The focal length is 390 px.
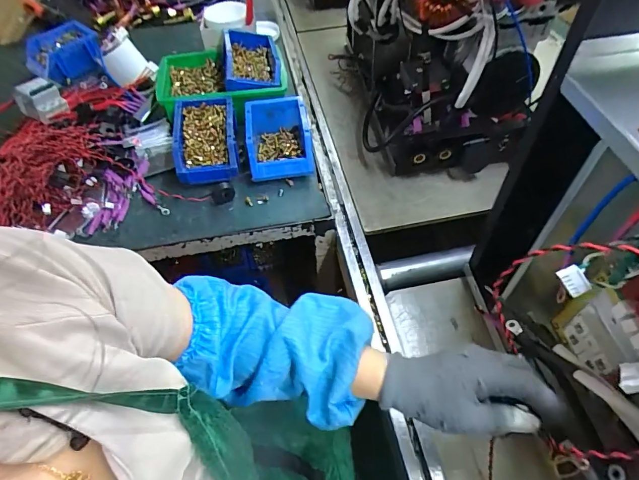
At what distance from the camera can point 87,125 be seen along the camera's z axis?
0.75 meters

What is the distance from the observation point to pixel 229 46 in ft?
2.43

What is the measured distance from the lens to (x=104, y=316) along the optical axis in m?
0.24

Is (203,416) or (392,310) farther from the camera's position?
(392,310)

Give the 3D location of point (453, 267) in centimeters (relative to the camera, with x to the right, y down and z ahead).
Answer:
(21.2, 4.4, 60.8)

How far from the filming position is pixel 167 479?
0.763 ft

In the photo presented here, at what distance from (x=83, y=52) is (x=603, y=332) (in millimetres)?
1090

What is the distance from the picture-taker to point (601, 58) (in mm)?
319

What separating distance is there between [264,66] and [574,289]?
2.315 ft

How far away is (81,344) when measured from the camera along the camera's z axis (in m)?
0.22

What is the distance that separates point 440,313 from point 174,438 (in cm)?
41.6

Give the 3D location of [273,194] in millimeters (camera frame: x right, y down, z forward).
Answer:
(-78, -77, 664)

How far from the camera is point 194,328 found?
338 mm

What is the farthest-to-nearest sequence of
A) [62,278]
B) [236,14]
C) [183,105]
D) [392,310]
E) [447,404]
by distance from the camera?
[236,14], [183,105], [392,310], [447,404], [62,278]

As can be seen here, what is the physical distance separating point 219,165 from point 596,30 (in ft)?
1.72

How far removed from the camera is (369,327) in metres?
0.38

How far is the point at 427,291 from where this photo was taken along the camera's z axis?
1.884 feet

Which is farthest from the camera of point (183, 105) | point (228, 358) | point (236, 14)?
point (236, 14)

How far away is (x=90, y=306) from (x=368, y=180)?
54.2cm

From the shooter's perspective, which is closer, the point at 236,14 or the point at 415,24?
the point at 415,24

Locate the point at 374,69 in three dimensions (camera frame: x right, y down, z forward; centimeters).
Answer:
(11.6, -35.9, 81.6)

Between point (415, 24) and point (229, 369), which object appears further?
point (415, 24)

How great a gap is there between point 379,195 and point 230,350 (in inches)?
16.19
